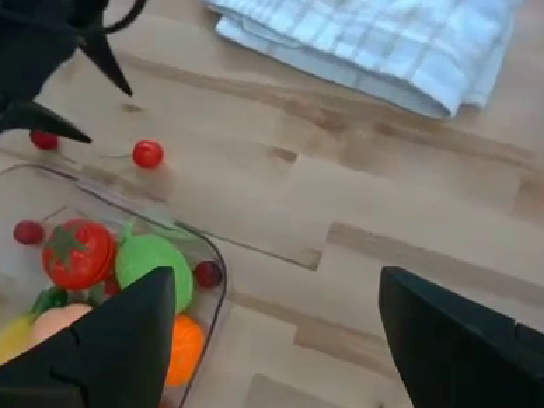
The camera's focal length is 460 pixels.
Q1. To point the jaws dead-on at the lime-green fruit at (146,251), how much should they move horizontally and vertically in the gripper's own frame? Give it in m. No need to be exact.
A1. 0.08 left; 0.09 down

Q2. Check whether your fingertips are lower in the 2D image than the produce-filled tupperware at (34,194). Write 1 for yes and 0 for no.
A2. 1

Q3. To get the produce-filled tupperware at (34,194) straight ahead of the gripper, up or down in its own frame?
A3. down

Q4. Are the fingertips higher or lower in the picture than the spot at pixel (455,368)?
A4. higher

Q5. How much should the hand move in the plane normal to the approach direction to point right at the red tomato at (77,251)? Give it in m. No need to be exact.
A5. 0.13 left; 0.09 down

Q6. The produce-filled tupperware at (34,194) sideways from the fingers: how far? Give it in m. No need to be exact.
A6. 0.20 left

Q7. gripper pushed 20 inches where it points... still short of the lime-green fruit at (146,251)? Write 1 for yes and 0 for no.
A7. 0

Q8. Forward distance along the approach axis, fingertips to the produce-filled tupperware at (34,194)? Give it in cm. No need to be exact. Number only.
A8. 28

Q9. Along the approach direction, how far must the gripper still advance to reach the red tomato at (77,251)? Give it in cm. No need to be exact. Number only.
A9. 20

